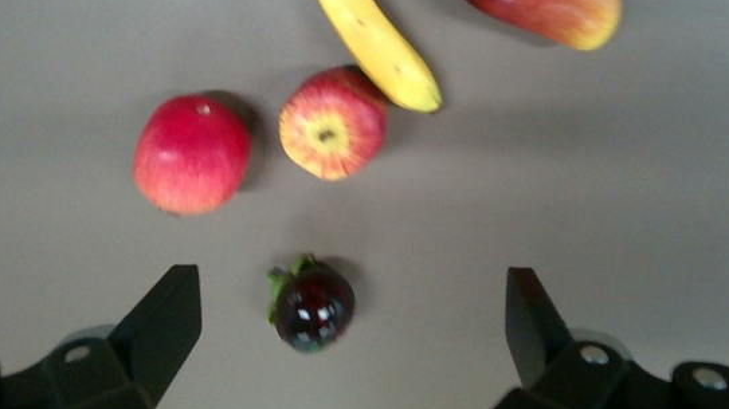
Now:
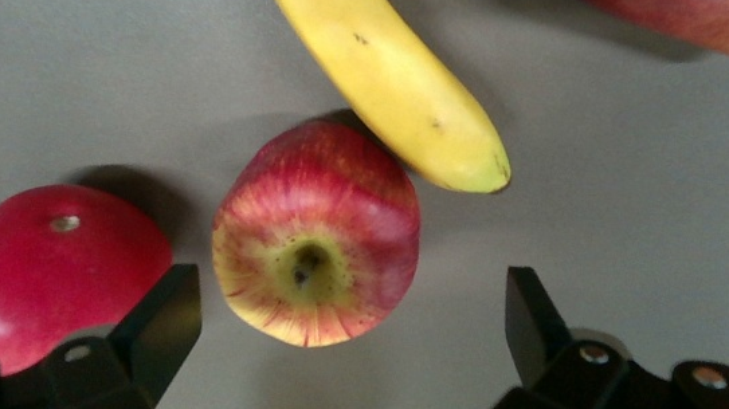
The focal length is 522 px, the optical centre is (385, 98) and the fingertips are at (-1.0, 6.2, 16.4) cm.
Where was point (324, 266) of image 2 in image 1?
[335, 135]
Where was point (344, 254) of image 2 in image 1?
[345, 127]
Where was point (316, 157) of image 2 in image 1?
[334, 79]
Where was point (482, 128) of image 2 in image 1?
[423, 73]
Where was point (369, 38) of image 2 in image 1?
[365, 22]
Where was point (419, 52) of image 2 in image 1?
[391, 31]
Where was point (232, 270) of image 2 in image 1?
[290, 132]
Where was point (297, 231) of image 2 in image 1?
[323, 114]
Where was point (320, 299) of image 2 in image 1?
[331, 150]
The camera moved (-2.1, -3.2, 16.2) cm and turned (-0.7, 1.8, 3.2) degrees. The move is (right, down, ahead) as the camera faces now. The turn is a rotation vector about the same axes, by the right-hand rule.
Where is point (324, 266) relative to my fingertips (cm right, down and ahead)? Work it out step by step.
Match in image 1: (335, 135)
Lens distortion: small
Corrected for the turn = (335, 135) rotated by (0.7, -1.8, -3.2) degrees = (320, 132)
Shift in y = 132 − 266 = -134 px
Pixels from centre = 132 − 98 = 34 px
Depth = (focal length × move down − pixels from centre × move ahead) ÷ shift = (522 × (-3.2) − 34 × 16.2) ÷ (-134) = (-1670.4 − 550.8) ÷ (-134) = -2221.2 ÷ (-134) = 16.6 cm
Right of the camera = (x − centre x) × depth ÷ focal length = (324 − 385) × 16.6 ÷ 522 = -1.9 cm
Down from the camera = (y − centre y) × depth ÷ focal length = (266 − 98) × 16.6 ÷ 522 = 5.3 cm
Offset = (right, down, depth) − fingertips = (-1.9, 5.3, 16.6) − (-1.0, 6.2, 16.4) = (-0.9, -0.9, 0.2) cm
Between the fingers? yes
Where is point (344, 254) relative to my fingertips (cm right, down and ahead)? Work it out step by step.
Match in image 1: (345, 127)
Lens distortion: small
Corrected for the turn = (345, 127) rotated by (0.7, -1.8, -3.2) degrees = (330, 123)
Shift in y = 123 − 254 = -131 px
Pixels from centre = 123 − 98 = 25 px
Depth = (focal length × move down − pixels from centre × move ahead) ÷ shift = (522 × (-3.2) − 25 × 16.2) ÷ (-131) = (-1670.4 − 405) ÷ (-131) = -2075.4 ÷ (-131) = 15.8 cm
Right of the camera = (x − centre x) × depth ÷ focal length = (344 − 385) × 15.8 ÷ 522 = -1.2 cm
Down from the camera = (y − centre y) × depth ÷ focal length = (254 − 98) × 15.8 ÷ 522 = 4.7 cm
Offset = (right, down, depth) − fingertips = (-1.2, 4.7, 15.8) − (-1.0, 6.2, 16.4) = (-0.2, -1.5, -0.6) cm
Between the fingers? maybe
